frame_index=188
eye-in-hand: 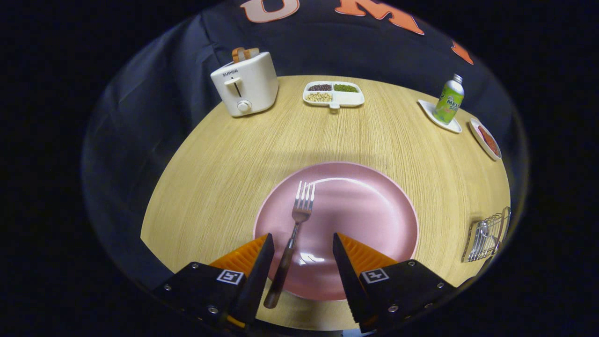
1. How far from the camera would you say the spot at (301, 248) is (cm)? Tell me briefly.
The camera is 17.4 cm from the spot at (301, 248).
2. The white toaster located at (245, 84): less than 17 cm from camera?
No
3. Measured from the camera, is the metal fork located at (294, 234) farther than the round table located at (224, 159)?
No
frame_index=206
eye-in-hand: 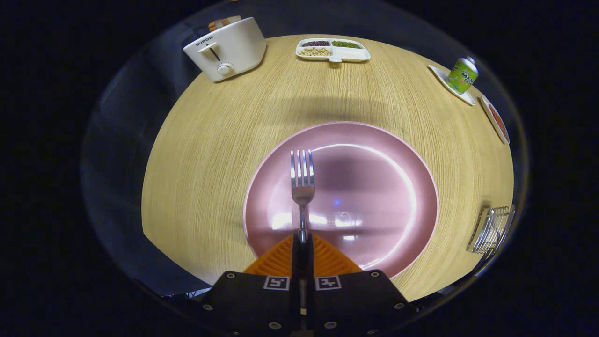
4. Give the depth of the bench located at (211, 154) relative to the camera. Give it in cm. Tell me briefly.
Maybe 20.9 cm.
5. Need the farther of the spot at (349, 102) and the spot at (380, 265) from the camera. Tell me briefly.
The spot at (349, 102) is further away.
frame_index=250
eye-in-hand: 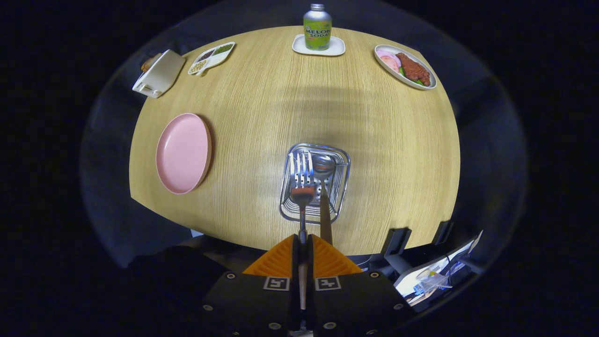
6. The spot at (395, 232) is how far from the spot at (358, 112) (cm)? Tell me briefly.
About 27.1 cm, straight-line.
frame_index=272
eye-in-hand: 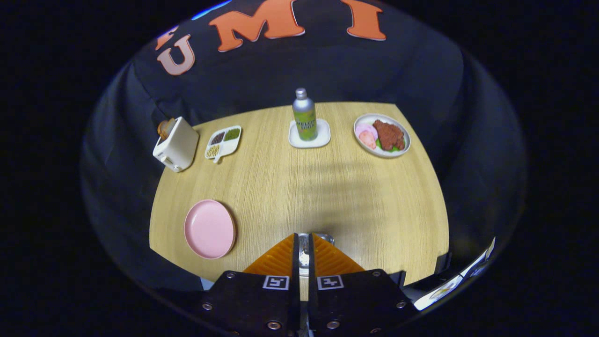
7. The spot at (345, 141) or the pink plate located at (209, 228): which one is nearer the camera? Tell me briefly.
That's the pink plate located at (209, 228).
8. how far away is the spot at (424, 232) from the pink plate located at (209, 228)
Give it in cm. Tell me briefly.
Just about 58.9 cm.
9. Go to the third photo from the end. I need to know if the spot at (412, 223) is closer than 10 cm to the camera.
No
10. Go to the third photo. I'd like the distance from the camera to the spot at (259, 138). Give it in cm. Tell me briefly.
About 27.1 cm from the camera.
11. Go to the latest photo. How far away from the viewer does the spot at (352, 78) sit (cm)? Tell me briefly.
That's 50.1 cm.
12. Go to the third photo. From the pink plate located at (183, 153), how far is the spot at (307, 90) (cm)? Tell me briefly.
It's about 32.5 cm.
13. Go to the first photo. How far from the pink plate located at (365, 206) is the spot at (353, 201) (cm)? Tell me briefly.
Close to 1.9 cm.
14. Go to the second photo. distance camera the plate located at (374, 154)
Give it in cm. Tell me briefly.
That's 16.5 cm.
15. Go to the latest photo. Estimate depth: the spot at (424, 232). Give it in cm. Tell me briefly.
The camera is 26.6 cm from the spot at (424, 232).
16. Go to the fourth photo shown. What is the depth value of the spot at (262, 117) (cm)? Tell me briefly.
61.7 cm, roughly.
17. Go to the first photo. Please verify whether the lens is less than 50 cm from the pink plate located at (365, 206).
Yes
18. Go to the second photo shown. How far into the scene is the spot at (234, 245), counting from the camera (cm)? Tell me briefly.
Close to 17.2 cm.
